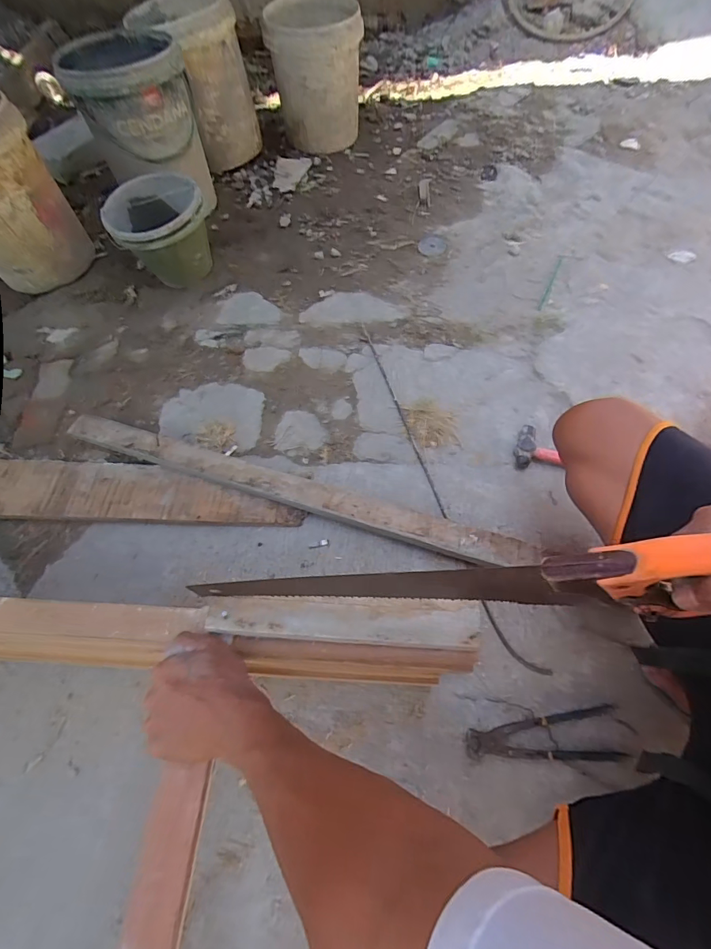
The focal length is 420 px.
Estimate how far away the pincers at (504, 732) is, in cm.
60.0
